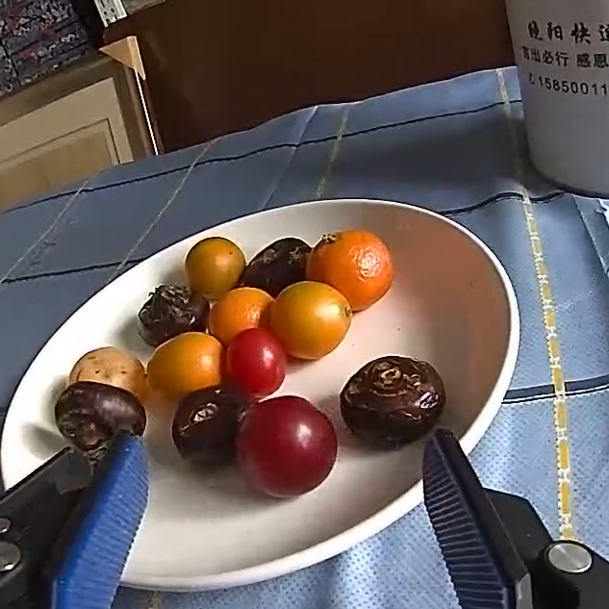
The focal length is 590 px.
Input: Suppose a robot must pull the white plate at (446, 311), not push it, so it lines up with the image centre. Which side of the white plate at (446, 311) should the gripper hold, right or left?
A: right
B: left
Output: B: left
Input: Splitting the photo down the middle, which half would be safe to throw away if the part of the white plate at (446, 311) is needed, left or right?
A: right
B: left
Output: B: left
